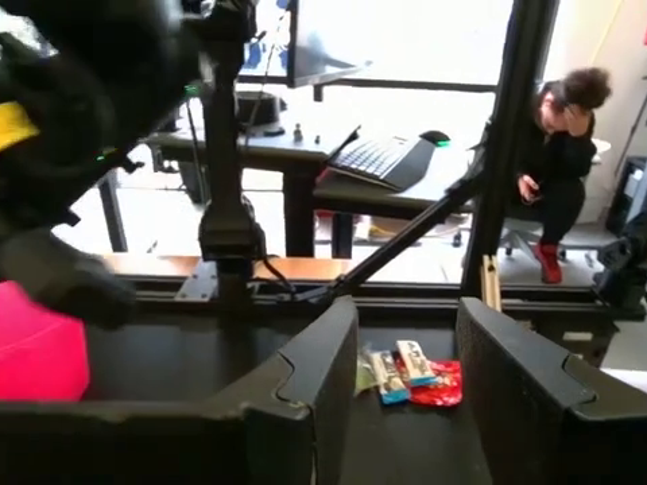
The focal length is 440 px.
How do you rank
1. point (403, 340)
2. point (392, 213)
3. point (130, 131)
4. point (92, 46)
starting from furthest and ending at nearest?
1. point (392, 213)
2. point (403, 340)
3. point (130, 131)
4. point (92, 46)

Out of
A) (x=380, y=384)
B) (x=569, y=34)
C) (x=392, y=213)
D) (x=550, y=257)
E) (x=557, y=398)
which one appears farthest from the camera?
(x=569, y=34)

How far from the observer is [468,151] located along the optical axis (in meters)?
1.268

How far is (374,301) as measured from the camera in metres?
0.657

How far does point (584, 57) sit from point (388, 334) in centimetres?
280.3

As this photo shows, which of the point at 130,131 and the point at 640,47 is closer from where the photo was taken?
the point at 130,131

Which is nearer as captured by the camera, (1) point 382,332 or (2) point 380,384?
(2) point 380,384

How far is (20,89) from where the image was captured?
191mm

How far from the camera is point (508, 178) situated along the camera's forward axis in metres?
0.545

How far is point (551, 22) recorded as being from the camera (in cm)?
47.1

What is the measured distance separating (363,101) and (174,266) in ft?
8.943

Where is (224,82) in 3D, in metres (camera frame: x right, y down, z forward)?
(-0.111, -0.181, 0.505)

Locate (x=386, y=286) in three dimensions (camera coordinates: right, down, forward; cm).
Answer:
(10.0, 7.0, 68.8)

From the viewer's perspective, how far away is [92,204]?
266.0 cm

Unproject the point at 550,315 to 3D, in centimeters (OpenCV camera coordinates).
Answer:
(34.8, 11.3, 64.0)

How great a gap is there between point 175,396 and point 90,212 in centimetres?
249.9

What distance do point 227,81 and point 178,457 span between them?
51.8 cm

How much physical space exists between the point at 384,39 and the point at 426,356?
2.966m

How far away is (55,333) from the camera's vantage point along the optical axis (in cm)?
44.8

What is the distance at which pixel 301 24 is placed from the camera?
780 millimetres

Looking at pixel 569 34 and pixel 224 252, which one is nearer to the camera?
pixel 224 252

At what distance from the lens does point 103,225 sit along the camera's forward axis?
8.779 ft

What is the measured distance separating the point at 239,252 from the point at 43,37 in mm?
435
